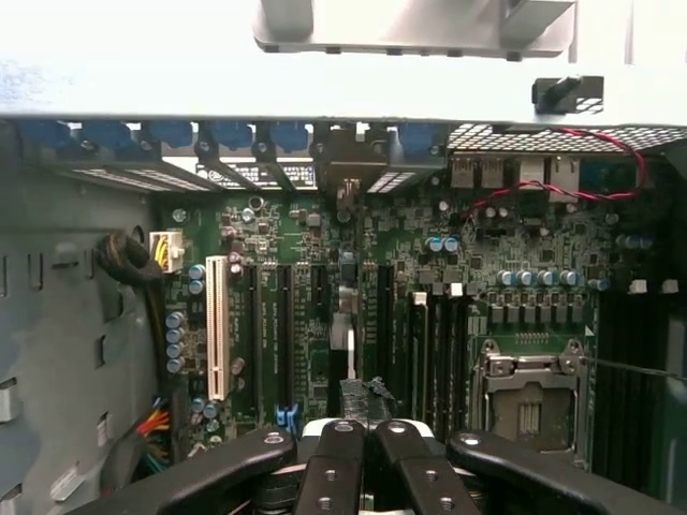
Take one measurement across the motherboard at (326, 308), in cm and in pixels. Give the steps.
Physical size ≈ 27.3 cm
Endpoints: (165, 306), (598, 312)
Size in pixels = √((598 - 165)² + (312 - 306)²) = 433 px
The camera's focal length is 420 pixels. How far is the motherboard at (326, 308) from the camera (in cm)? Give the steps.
Distance from the camera = focal length × physical size / size in pixels = 420 × 27.3 / 433 = 26.5 cm
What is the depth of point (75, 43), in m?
0.260
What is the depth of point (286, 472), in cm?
9.4
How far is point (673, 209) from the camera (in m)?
0.265
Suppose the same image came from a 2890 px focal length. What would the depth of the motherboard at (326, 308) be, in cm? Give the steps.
Distance from the camera = focal length × physical size / size in pixels = 2890 × 27.3 / 433 = 182.2 cm
